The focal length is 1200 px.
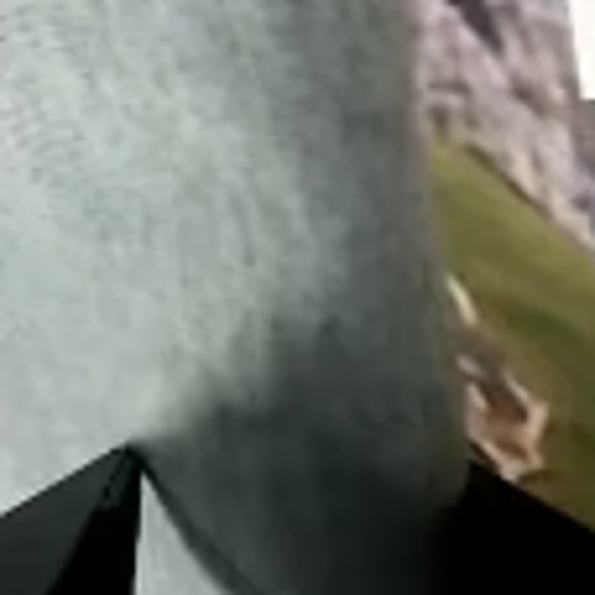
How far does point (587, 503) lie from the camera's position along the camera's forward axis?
17.4cm

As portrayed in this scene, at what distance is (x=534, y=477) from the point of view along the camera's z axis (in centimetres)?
17.9

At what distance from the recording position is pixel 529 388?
0.17 meters

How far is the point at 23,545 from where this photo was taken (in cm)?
15.2

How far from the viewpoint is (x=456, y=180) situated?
0.550 feet

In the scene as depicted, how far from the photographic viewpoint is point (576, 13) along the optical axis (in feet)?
0.48

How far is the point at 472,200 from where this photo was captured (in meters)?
0.17

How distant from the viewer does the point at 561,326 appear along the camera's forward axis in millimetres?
166
